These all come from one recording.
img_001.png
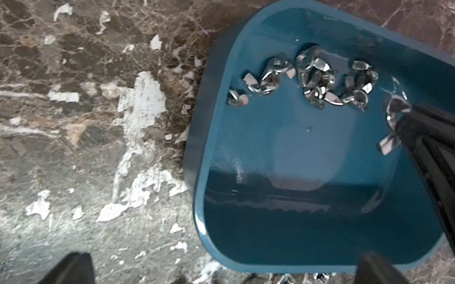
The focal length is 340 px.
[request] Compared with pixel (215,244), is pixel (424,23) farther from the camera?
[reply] Yes
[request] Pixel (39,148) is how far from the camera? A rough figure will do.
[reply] 0.22 m
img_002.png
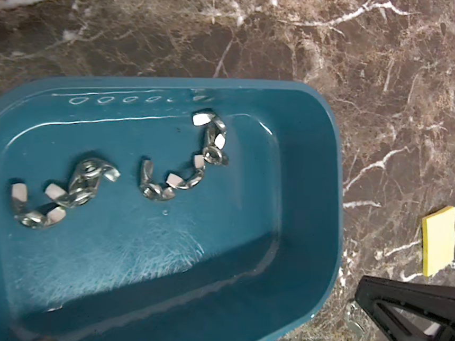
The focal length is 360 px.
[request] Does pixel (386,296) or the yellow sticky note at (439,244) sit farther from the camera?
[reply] The yellow sticky note at (439,244)
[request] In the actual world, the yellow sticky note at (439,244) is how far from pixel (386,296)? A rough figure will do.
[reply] 0.29 m
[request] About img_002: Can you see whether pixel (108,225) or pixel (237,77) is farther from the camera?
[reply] Pixel (237,77)
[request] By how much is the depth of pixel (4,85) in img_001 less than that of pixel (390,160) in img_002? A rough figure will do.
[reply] 0.23 m
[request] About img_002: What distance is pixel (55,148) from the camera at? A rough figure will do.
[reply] 0.22 m
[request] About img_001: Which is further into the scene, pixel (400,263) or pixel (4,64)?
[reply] Pixel (400,263)
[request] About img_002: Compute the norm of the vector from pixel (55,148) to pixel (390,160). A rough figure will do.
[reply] 0.37 m
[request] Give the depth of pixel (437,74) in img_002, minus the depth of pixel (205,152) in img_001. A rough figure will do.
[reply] 0.29 m
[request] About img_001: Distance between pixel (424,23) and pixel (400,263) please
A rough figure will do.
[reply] 0.21 m
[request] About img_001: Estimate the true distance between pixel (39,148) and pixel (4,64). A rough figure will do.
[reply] 0.05 m
